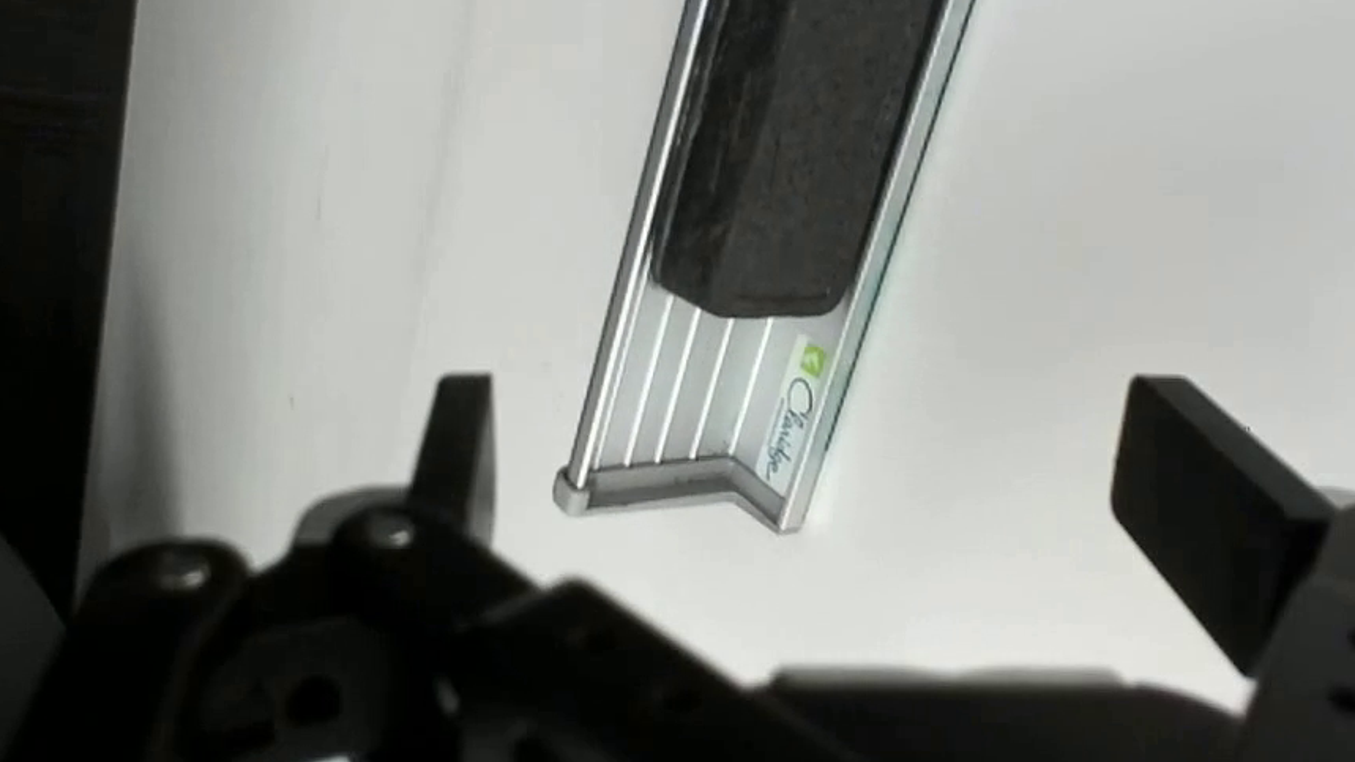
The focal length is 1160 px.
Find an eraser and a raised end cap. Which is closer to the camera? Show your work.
Eraser: at (816, 67), depth: about 28.0 cm
Raised end cap: at (672, 486), depth: about 35.4 cm
Compare the depths: 28.0 < 35.4
Closer to the camera: eraser
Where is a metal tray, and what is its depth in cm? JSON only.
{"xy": [698, 395], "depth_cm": 34.7}
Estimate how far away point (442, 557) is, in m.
0.111
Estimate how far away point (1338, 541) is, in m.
0.113
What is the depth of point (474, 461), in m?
0.131
